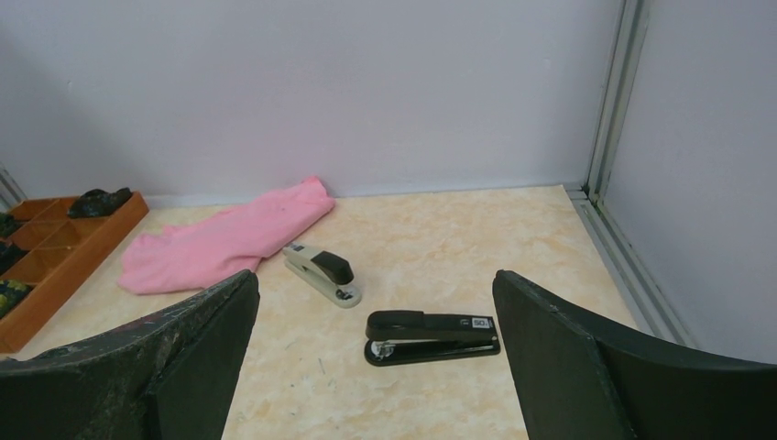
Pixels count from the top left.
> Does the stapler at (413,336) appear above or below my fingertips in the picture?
The stapler at (413,336) appears below the fingertips in the picture.
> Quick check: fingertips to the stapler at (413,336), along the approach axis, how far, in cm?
Looks like 10.7 cm.
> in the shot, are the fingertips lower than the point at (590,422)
No.
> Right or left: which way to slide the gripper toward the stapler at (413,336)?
Right.
